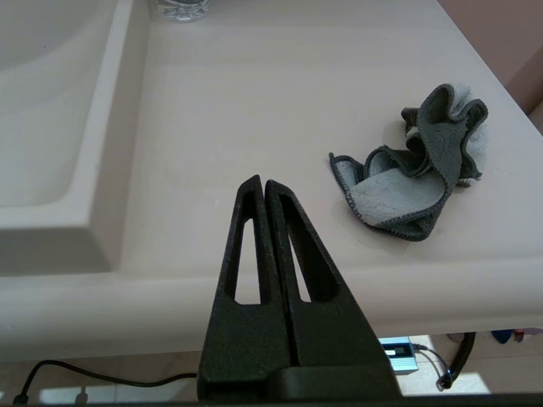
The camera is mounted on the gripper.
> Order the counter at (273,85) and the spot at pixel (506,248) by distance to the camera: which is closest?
spot at pixel (506,248)
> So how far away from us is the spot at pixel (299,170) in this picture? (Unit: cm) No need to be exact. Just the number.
31
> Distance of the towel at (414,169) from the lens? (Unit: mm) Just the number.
276
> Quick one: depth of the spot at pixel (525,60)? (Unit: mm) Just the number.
727
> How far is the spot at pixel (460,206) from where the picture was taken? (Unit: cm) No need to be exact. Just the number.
31
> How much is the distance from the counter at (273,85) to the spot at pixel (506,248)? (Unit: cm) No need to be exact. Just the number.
25
